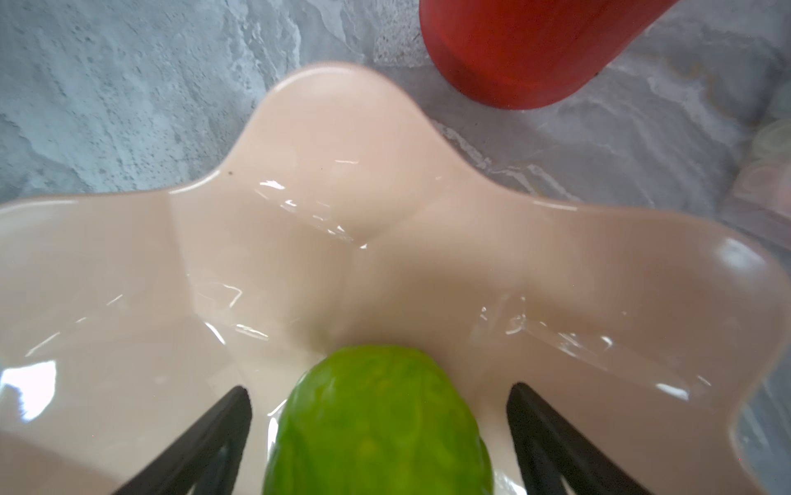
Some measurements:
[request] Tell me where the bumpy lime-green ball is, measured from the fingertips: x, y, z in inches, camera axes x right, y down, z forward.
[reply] (0.1, -0.2, -1.0)
